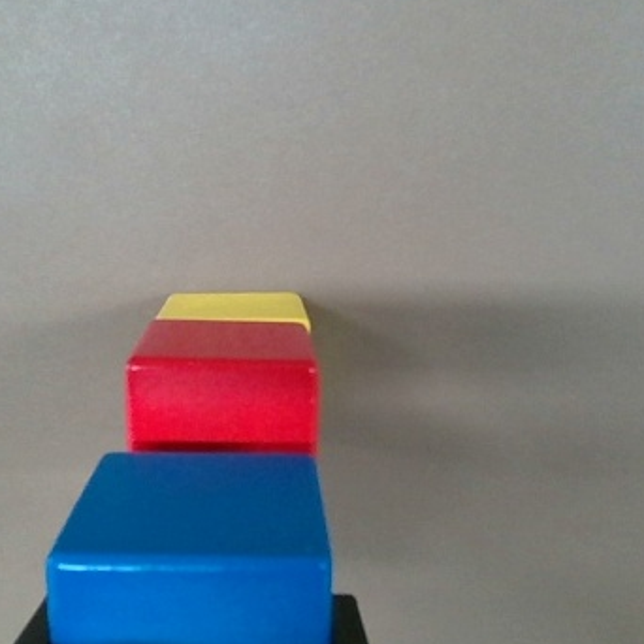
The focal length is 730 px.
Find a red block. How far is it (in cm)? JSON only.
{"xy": [223, 385], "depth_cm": 18.1}
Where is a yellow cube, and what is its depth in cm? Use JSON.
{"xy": [234, 307], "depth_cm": 24.9}
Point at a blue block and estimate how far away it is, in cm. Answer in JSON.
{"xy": [191, 635], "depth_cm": 12.7}
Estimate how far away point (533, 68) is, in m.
0.253
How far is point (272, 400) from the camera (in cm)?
18.1
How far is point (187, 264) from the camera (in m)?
0.272
